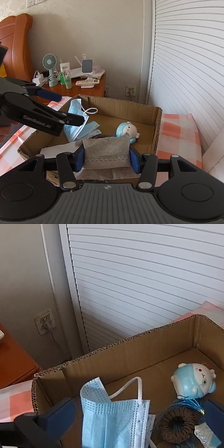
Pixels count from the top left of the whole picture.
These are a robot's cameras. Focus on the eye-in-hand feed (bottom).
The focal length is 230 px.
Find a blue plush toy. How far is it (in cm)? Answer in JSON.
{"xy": [194, 380], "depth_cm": 26.1}
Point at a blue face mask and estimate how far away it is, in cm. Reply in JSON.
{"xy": [112, 426], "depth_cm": 20.9}
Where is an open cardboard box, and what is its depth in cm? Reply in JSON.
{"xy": [132, 341], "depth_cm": 29.7}
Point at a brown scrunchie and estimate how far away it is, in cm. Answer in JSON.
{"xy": [177, 425], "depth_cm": 24.4}
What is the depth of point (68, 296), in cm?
90.3
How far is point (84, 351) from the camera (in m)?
1.083
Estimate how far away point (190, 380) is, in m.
0.262
